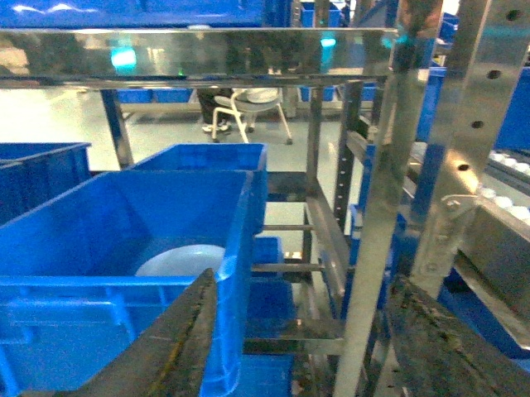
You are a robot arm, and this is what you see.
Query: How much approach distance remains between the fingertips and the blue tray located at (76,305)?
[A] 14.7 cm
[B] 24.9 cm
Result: A
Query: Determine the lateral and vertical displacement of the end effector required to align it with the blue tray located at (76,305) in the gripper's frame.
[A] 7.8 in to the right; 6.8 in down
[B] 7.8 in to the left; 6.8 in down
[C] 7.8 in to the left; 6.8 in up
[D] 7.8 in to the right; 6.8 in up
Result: B
